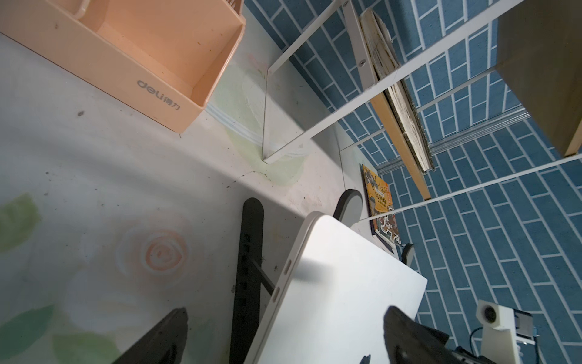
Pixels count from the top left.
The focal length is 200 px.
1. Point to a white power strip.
White power strip not visible
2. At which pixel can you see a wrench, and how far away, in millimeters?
Not in the image
3. Tell me the distance from the camera to the spot at pixel (86, 328). (Unit: millimeters)
117 mm
4. Which lies at the greater depth: the spot at pixel (234, 100) or the spot at pixel (510, 215)?
The spot at pixel (510, 215)
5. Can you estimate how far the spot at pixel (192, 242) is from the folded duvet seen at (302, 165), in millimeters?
Not visible
